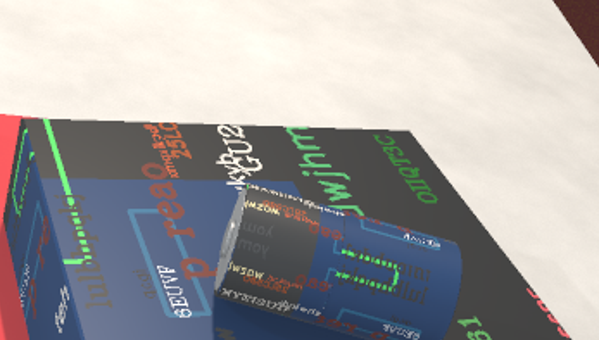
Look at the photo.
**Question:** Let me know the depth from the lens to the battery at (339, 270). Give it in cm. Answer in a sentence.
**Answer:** It's roughly 25.8 centimeters from the lens.

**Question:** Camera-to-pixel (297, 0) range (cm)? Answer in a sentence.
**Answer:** I'd say 56.9 centimeters.

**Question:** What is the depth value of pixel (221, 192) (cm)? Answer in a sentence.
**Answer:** It's roughly 31.5 centimeters from the lens.

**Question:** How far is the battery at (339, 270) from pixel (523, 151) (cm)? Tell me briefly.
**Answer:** Straight line: 26.8 centimeters.

